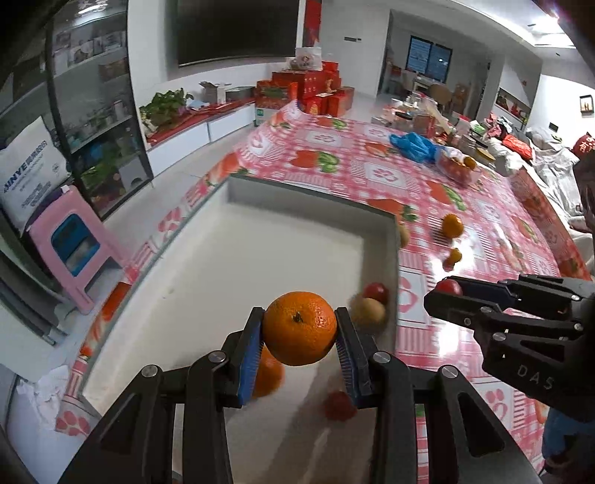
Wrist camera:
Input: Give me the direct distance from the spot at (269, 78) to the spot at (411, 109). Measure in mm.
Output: The real-world distance between the spot at (269, 78) and the spot at (411, 109) is approximately 1948 mm.
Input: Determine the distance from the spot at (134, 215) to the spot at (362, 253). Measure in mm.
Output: From the spot at (134, 215) to the spot at (362, 253) it is 1307 mm.
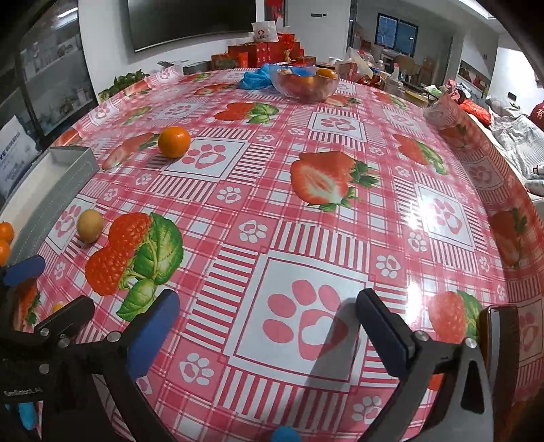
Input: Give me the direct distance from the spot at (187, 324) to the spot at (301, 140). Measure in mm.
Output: The real-world distance between the spot at (187, 324) and the spot at (301, 140) is approximately 205 mm.
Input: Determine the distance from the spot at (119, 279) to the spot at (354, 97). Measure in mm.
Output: From the spot at (119, 279) to the spot at (354, 97) it is 470 mm.
